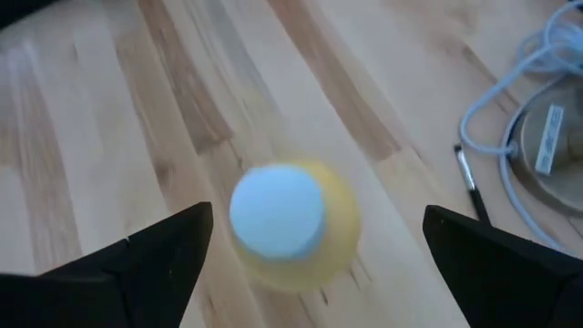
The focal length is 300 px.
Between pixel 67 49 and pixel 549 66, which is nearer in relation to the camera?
pixel 549 66

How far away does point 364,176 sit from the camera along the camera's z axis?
245 millimetres

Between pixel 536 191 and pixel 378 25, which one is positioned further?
pixel 378 25

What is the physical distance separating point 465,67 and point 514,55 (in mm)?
41

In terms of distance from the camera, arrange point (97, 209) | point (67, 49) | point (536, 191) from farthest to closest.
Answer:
point (67, 49)
point (97, 209)
point (536, 191)

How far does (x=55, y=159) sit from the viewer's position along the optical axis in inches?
11.90

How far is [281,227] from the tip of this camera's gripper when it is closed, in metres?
0.029

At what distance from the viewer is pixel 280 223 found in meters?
0.084

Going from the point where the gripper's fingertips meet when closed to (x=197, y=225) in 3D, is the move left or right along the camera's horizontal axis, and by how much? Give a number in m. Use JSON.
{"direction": "left", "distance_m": 0.040}

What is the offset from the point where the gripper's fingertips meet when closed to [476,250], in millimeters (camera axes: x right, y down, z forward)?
(40, 5, -29)

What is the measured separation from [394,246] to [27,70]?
446 millimetres

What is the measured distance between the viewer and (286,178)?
0.298 feet

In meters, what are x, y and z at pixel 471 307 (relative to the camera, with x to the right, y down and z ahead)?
(0.051, 0.040, 0.083)

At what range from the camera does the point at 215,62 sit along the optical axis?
0.305 meters

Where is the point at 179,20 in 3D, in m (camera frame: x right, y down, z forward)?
(-0.126, -0.164, 0.331)

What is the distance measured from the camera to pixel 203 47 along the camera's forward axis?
1.029ft

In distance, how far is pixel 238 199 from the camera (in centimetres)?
9.1

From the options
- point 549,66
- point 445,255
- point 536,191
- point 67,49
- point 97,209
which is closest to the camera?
point 445,255

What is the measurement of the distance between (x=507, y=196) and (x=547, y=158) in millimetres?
37

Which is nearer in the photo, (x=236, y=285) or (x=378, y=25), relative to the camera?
(x=236, y=285)

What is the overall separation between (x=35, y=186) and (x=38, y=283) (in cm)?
33.9

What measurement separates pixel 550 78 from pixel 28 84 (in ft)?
1.736

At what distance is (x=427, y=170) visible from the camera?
23.8 cm

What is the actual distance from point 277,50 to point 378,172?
0.158 metres

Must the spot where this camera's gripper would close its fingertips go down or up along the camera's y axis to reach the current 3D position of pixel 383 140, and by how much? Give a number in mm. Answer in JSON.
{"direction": "up", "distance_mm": 40}

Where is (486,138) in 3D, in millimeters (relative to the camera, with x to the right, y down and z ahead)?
(158, -22, 237)

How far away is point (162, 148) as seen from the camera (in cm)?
28.5
